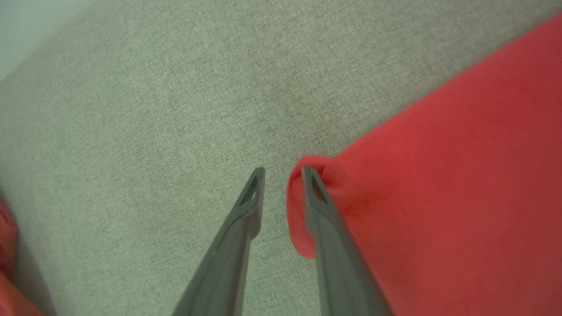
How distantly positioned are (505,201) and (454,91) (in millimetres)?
57

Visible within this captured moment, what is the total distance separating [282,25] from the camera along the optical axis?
118mm

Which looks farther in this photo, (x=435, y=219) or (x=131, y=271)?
(x=131, y=271)

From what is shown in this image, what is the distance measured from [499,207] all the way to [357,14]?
119 millimetres

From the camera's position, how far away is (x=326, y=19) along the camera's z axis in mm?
114

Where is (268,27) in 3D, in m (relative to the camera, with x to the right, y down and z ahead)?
(-0.007, -0.080, 0.120)

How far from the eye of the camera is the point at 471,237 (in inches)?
3.84

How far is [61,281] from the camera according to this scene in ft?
0.51

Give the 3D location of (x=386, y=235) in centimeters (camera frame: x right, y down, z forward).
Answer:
(5.2, 3.4, 10.5)

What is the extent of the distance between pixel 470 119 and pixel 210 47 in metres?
0.14

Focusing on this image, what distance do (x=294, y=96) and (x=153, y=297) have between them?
158mm

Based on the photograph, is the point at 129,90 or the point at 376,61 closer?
the point at 376,61

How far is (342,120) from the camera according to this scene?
0.11 metres

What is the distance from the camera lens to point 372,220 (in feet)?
0.35

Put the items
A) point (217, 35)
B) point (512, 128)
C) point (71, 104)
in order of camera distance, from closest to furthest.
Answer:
point (512, 128), point (217, 35), point (71, 104)

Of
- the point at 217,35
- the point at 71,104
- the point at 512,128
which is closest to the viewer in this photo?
the point at 512,128

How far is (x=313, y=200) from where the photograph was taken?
79 millimetres

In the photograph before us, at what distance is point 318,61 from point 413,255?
11.1 cm

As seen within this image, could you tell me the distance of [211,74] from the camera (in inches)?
4.96

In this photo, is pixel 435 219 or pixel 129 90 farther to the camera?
pixel 129 90

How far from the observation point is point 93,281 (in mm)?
148

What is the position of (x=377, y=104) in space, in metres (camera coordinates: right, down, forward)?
(0.049, -0.033, 0.109)

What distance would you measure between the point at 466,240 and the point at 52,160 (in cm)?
26.9
